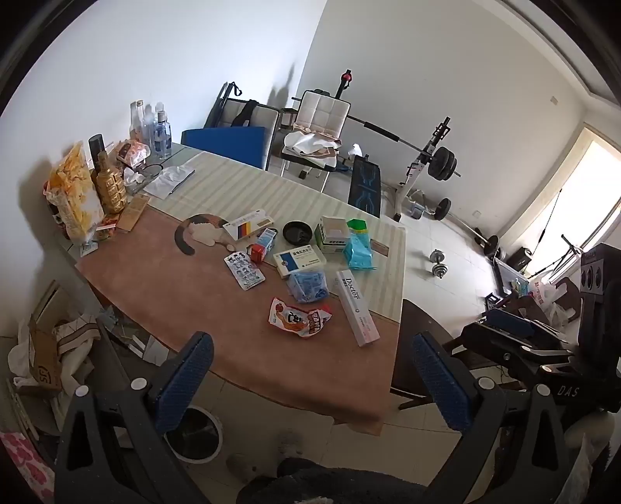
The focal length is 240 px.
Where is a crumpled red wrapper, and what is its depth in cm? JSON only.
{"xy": [299, 319], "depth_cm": 55.8}
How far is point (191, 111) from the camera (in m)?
0.923
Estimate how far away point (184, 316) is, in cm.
48.2
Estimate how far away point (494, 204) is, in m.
2.167
